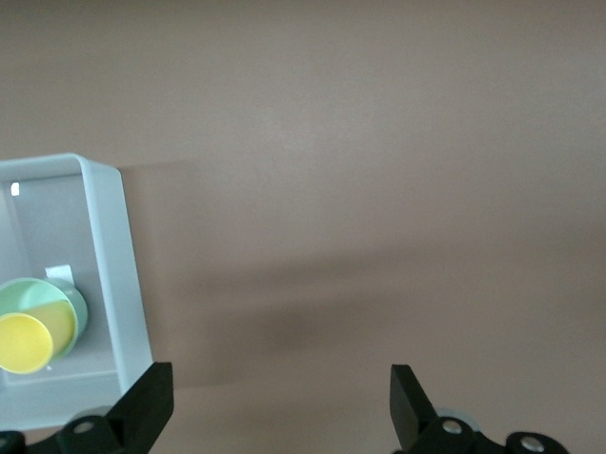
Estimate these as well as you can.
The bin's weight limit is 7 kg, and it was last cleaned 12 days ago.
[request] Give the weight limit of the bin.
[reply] 7 kg
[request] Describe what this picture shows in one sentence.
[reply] A robot gripper's two black fingers are seen over a plain beige-brown surface, with a pale bin at the left holding a yellow cup and a green cup.
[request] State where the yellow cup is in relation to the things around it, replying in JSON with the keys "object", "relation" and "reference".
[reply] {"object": "yellow cup", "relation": "in", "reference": "green cup"}
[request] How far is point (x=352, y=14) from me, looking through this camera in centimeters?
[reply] 48.2cm or so.
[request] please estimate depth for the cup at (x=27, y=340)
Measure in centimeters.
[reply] Approximately 44.6cm.
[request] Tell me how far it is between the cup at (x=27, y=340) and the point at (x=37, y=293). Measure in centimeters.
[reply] It's about 9.1cm.
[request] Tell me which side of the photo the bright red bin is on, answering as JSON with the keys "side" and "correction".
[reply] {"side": "left", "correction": "The bin is not bright red; it is a pale bluish grey."}
